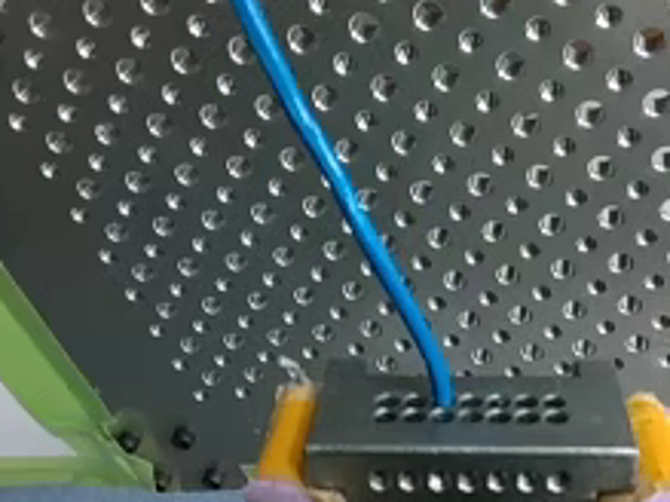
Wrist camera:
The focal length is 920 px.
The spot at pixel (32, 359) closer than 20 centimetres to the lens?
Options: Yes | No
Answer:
No
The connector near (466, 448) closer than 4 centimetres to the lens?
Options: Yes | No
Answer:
No
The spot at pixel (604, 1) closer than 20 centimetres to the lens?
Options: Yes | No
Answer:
No
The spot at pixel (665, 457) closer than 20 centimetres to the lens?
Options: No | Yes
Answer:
Yes
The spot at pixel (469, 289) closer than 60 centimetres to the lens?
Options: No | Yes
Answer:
Yes
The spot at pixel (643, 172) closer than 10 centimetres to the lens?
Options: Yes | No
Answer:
No
